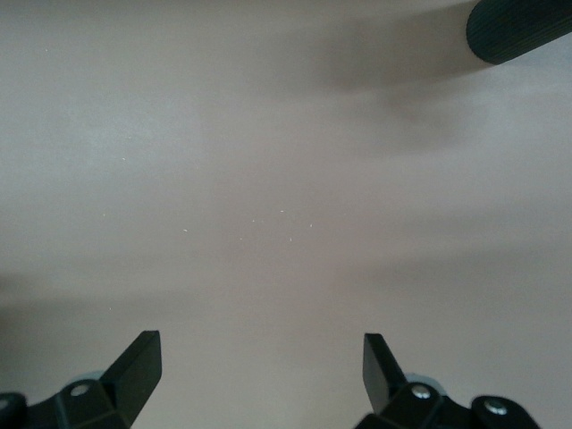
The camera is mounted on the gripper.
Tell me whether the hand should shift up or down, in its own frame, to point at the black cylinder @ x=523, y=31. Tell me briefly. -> It's up.
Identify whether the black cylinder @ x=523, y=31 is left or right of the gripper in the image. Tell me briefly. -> Confirmed: right.
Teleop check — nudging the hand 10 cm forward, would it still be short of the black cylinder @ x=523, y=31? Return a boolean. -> True
